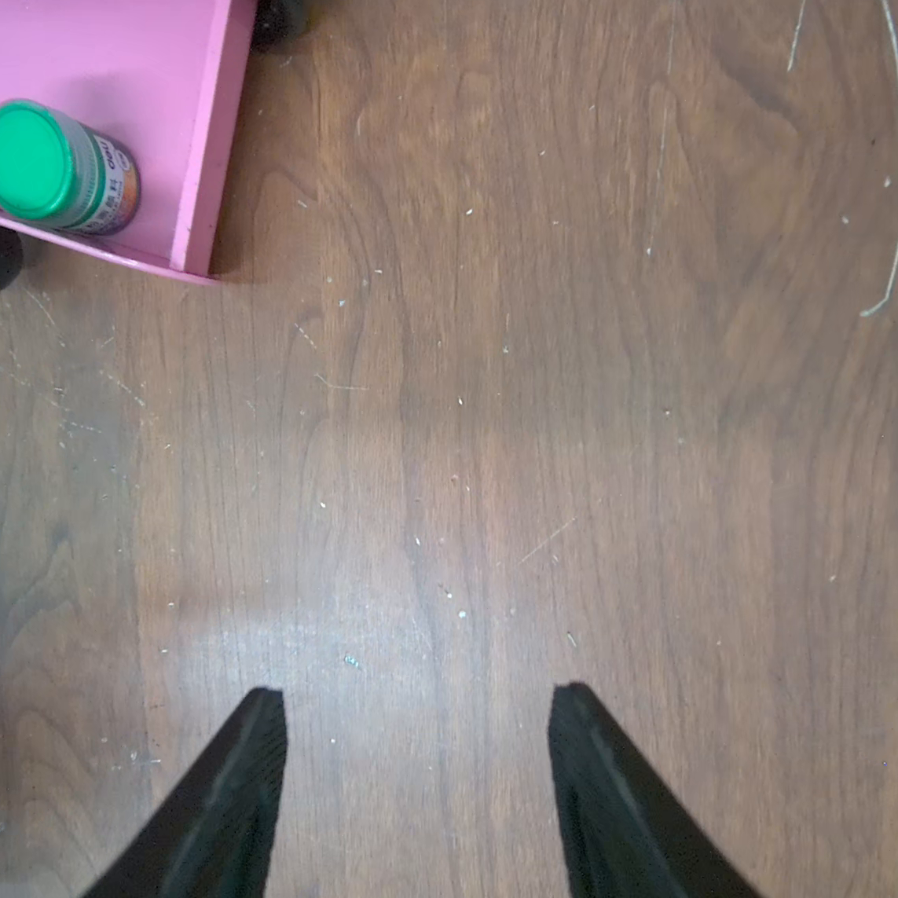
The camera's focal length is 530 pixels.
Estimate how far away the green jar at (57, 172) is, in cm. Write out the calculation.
Real span ≈ 3.3 cm
Edges: (39, 224), (76, 121)
Span in pixels = √((76 − 39)² + (224 − 121)²) = 109 px
Distance = focal length × real span / span in pixels = 530 × 3.3 / 109 = 16.0 cm
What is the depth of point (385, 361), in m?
0.19
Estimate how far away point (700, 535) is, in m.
0.18
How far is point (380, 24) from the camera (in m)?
0.19
